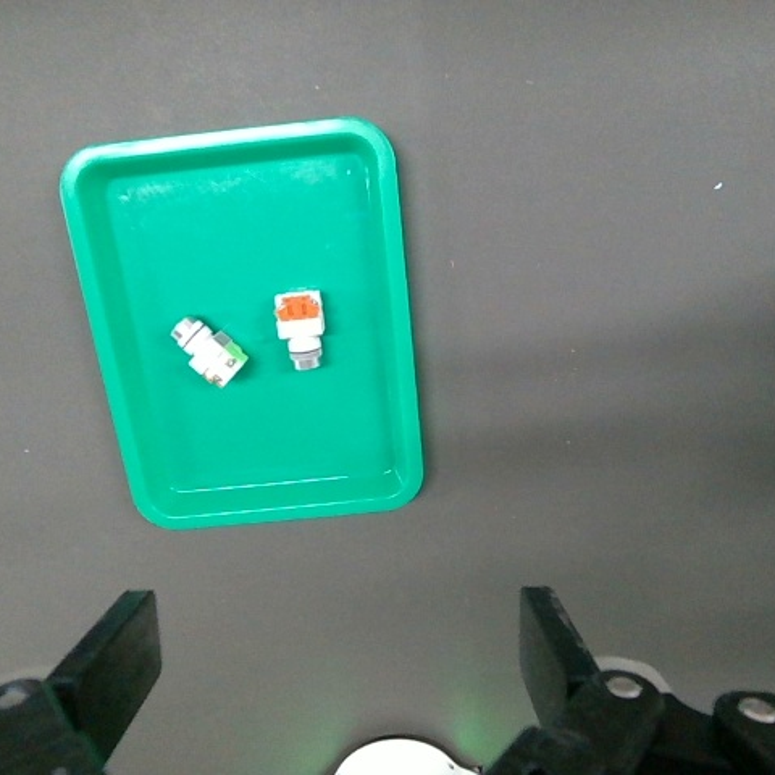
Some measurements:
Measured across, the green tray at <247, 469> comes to 27 centimeters.
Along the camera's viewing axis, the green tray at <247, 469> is 58 centimeters out.
